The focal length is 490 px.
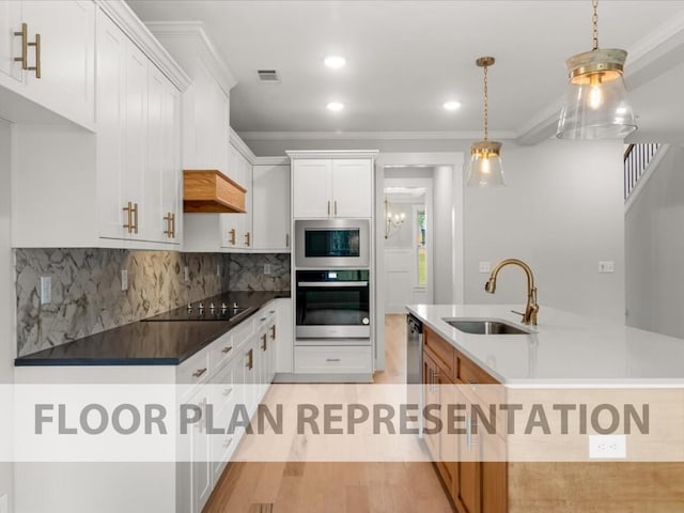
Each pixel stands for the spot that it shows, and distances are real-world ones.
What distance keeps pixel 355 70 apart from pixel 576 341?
2.40 metres

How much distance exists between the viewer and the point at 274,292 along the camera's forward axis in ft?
17.2

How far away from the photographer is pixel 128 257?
285 cm

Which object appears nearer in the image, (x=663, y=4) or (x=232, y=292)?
(x=663, y=4)

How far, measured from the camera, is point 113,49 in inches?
80.0

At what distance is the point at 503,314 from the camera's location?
3.16 metres

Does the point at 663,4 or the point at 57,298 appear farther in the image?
the point at 663,4

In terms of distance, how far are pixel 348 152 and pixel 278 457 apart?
9.39ft

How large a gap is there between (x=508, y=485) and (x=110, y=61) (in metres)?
2.18

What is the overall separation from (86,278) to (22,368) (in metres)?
0.60

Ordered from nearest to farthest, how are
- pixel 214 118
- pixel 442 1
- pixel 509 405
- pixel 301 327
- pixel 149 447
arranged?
pixel 509 405, pixel 149 447, pixel 442 1, pixel 214 118, pixel 301 327

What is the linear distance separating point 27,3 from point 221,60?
1939mm

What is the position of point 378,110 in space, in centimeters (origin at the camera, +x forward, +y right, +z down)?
(453, 34, -135)

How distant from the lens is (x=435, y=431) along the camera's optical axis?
276 centimetres

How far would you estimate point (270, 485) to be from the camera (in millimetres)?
2715

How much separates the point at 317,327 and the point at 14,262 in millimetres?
3196

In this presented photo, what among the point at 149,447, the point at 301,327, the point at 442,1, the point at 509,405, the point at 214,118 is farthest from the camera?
the point at 301,327

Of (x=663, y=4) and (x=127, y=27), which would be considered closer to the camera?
(x=127, y=27)

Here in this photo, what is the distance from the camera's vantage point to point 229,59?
10.9 feet

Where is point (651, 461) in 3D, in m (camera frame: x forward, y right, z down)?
(1.58, 1.00, 0.66)

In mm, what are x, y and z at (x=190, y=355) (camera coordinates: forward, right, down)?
(2020, -626, 409)

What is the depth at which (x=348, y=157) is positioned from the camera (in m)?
4.78

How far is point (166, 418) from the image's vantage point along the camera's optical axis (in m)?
1.89
